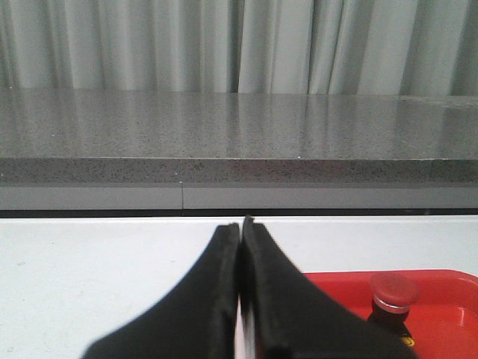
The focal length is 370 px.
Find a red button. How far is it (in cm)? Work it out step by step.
Position in the image: (393, 288)
Endpoints: (372, 289), (418, 289)
Apparent size = 418 - 372 = 46 px
True size ≈ 3.6 cm
Depth = focal length × true size / apparent size = 370 × 3.6 / 46 = 29.0 cm
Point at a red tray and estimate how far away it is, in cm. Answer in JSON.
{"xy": [442, 321], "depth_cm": 37.9}
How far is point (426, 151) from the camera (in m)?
0.595
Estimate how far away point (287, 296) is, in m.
0.072
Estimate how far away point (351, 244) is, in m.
0.510
